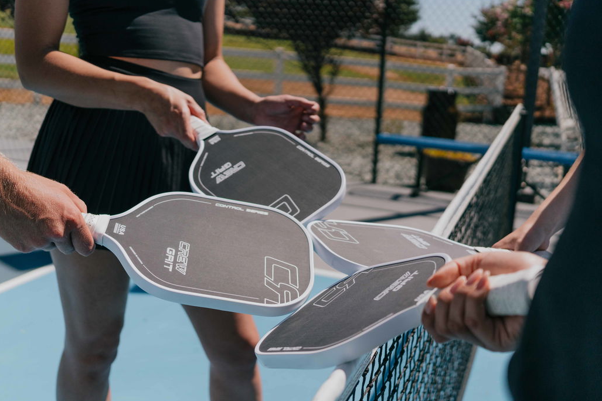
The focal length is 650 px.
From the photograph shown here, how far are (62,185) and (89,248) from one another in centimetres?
15

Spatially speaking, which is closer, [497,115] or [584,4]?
[584,4]

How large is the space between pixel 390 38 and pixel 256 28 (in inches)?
79.6

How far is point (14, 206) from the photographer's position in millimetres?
1189

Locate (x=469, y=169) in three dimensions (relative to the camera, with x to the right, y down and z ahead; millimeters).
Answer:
(2152, -392, 8322)

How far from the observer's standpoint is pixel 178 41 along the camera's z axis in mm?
1735

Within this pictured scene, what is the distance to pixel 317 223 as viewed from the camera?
1436mm

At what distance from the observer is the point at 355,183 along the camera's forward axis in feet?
23.3

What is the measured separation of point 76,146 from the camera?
1.67 metres

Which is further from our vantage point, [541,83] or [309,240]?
[541,83]

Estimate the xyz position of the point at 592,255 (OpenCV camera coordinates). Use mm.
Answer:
(275, 52, 618)

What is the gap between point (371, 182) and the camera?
7030 millimetres

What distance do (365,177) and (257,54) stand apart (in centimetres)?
339

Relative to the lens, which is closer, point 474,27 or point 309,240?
point 309,240

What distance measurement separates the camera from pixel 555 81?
673 cm

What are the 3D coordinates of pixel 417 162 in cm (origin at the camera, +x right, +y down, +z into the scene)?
(120, -39, 674)

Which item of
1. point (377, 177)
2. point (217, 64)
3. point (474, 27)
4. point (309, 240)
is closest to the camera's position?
point (309, 240)

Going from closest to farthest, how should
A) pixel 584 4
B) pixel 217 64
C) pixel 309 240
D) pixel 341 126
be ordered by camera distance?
pixel 584 4
pixel 309 240
pixel 217 64
pixel 341 126

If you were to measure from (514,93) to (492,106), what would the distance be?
567 mm

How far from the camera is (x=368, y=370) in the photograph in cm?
116

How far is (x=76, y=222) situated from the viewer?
3.91 ft

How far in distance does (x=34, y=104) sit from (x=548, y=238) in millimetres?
9295

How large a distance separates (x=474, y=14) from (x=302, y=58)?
2.32 meters
